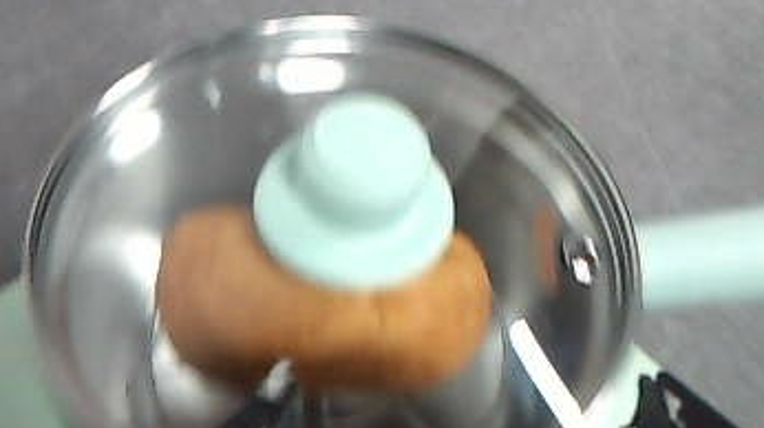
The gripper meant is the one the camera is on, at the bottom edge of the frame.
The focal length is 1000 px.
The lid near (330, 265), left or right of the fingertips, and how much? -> 3.5 cm left, roughly.
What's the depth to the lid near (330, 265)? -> It's about 23.8 cm away.
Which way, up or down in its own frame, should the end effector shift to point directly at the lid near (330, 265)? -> Shift down.
